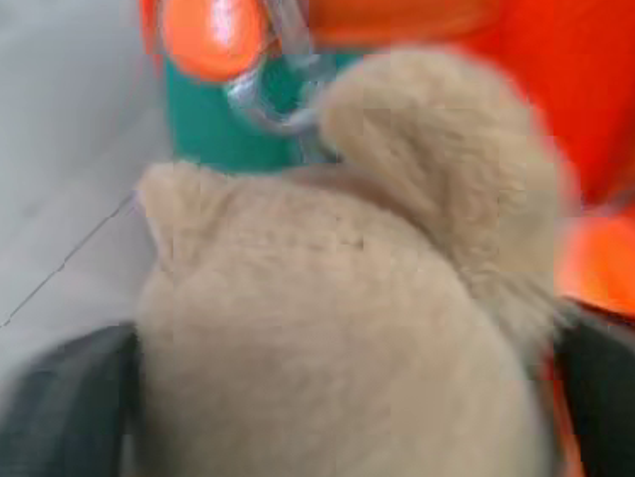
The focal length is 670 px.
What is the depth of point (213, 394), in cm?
8.4
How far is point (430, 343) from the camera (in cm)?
7.8
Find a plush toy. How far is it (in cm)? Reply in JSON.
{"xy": [347, 472], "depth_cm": 7.6}
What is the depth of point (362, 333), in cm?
7.8
